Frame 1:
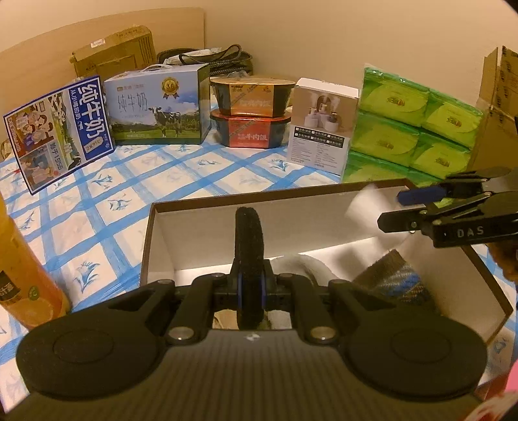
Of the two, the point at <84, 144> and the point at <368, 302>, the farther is the point at <84, 144>.
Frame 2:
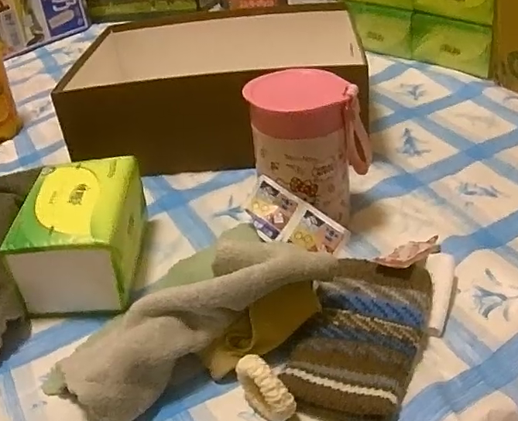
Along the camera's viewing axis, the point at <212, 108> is sixty centimetres out.
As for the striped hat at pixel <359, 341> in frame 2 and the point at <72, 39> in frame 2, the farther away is the point at <72, 39> in frame 2.
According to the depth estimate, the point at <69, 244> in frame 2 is forty-four centimetres from the camera.
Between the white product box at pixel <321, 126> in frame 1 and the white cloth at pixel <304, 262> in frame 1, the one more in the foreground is the white cloth.
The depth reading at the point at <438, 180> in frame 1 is thirty-eight centimetres.
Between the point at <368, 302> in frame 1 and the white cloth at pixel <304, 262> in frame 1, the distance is eighteen centimetres.
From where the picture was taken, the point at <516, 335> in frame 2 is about forty-two centimetres away.
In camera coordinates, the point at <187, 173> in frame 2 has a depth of sixty-five centimetres.
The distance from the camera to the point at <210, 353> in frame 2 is forty-one centimetres.
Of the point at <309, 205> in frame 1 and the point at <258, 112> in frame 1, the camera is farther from the point at <258, 112> in frame 1.
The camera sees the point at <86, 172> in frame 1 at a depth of fifty-one centimetres.
